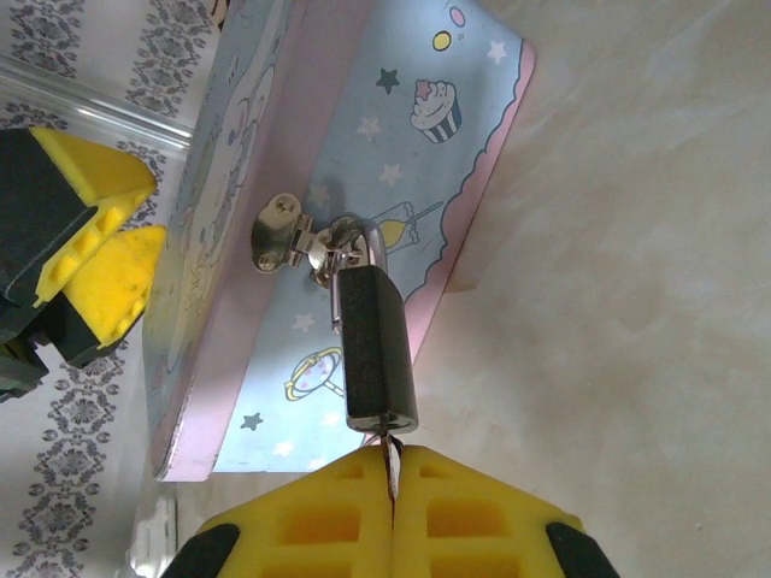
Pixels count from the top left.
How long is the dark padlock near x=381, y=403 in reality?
0.03 m
